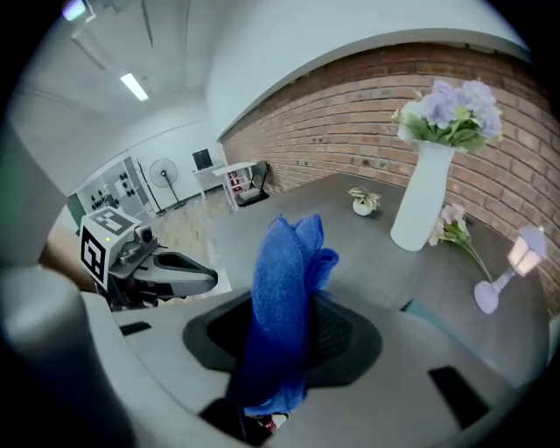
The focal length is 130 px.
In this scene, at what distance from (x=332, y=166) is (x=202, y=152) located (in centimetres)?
351.1

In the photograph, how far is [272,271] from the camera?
8.2cm

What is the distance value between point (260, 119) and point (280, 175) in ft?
2.329

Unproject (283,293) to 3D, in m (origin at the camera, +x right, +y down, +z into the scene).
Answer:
(0.001, 0.041, 0.073)

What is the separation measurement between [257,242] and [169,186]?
444.6 centimetres

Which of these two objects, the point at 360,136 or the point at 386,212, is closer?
the point at 386,212

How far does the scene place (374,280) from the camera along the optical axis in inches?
8.36

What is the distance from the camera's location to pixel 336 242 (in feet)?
1.022

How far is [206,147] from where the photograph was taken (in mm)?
3191

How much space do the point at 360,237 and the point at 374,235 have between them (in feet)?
0.127

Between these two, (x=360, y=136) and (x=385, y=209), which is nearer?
(x=385, y=209)

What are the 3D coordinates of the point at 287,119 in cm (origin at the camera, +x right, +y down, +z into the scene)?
(4.1, -89.8, 94.9)

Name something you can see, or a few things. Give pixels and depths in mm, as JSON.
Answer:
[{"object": "blue cloth", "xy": [285, 279], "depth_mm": 77}]

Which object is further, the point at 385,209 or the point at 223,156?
the point at 223,156

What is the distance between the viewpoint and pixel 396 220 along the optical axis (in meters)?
0.268

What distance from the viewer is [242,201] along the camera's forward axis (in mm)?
1614

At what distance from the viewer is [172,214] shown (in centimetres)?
294.1

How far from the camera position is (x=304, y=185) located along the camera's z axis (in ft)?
2.197
